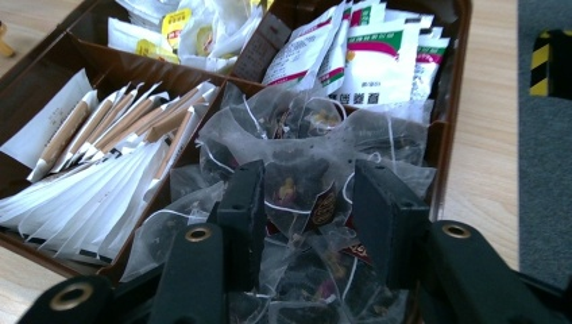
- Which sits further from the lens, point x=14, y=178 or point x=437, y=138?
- point x=14, y=178
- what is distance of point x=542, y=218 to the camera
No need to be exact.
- approx. 81 cm
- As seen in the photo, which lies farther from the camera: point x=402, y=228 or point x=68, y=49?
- point x=68, y=49
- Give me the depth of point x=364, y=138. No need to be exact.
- approx. 15 cm
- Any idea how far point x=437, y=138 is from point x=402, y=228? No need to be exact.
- approx. 10 cm
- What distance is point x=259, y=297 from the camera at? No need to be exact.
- approx. 12 cm
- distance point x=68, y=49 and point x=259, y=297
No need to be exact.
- approx. 21 cm
